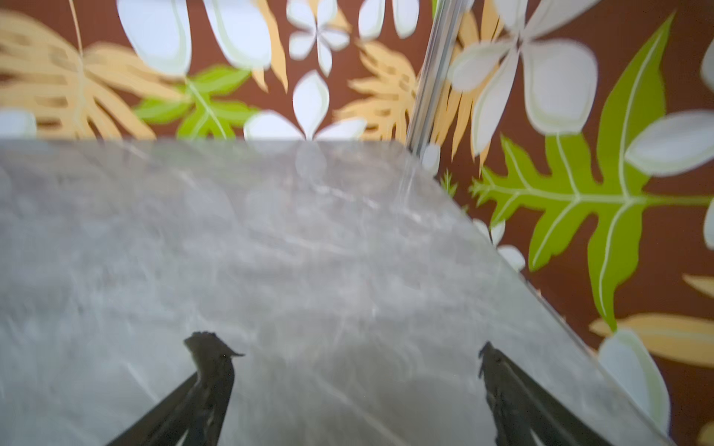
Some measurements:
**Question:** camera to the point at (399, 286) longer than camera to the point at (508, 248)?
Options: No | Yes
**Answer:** No

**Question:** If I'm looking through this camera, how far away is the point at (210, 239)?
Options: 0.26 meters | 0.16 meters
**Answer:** 0.26 meters

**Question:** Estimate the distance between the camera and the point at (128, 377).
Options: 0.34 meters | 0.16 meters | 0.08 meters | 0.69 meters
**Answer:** 0.16 meters

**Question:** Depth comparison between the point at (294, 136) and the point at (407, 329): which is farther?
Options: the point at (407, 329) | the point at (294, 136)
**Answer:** the point at (294, 136)

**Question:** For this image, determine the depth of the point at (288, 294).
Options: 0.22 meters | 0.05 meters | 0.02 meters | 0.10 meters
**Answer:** 0.22 meters

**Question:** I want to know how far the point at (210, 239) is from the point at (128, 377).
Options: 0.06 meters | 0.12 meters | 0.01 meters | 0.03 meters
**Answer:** 0.12 meters

